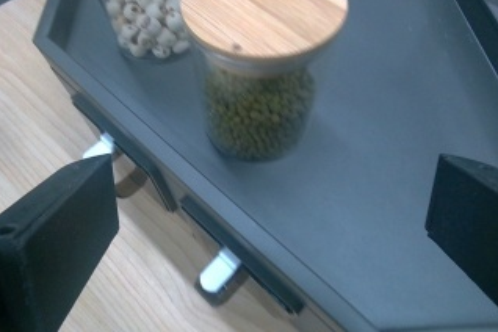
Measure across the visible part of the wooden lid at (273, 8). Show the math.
Physical size ~ 6.1 cm
Endpoints: (182, 8), (346, 8)
Apparent size = 346 - 182 = 164 px
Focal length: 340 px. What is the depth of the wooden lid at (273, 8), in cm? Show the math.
Distance from the camera = focal length * physical size / apparent size = 340 * 6.1 / 164 = 12.6 cm
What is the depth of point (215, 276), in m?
0.169
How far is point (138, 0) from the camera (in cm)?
18.5
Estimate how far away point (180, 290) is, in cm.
26.2
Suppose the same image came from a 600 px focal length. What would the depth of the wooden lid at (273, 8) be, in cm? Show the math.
Distance from the camera = focal length * physical size / apparent size = 600 * 6.1 / 164 = 22.3 cm
